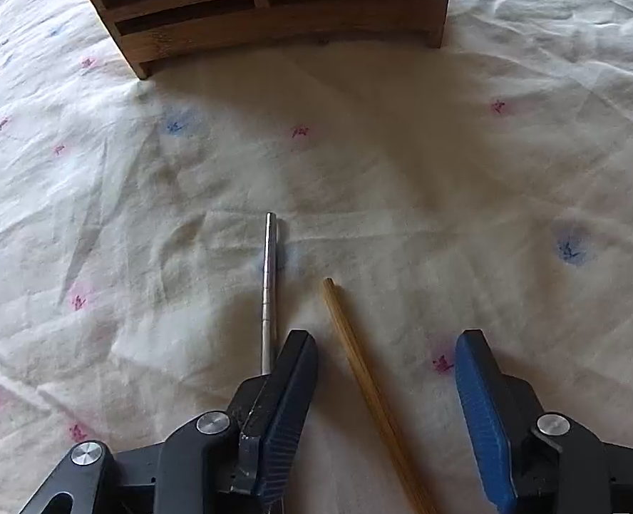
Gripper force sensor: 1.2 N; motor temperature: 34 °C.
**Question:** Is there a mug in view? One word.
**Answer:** No

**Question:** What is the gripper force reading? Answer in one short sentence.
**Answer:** The gripper force reading is 1.2 N.

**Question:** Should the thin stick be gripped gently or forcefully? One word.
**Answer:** Gently

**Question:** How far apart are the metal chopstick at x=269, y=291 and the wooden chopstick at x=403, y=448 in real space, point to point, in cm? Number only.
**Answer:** 6.1

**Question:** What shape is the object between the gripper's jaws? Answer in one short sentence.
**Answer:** It is a long, thin, straight stick.

